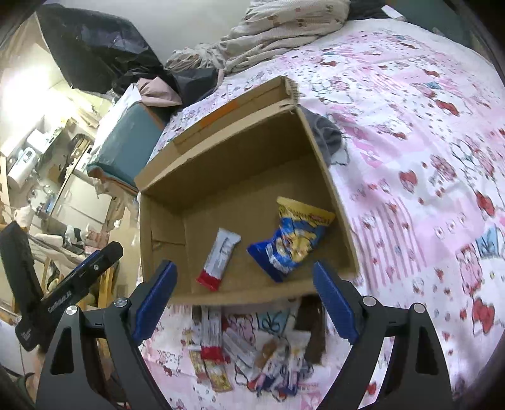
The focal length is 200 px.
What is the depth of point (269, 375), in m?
0.174
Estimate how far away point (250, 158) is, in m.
0.271
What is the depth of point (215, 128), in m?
0.392
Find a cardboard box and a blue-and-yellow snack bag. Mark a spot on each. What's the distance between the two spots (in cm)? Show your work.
Cardboard box: pixel (227, 178), depth ≈ 31.1 cm
Blue-and-yellow snack bag: pixel (304, 224), depth ≈ 22.8 cm
Gap across the image ≈ 12.1 cm
Depth gap = 31.1 − 22.8 = 8.3 cm
Total distance = √(gap across the image² + depth gap²) = √(12.1² + 8.3²) = 14.7 cm
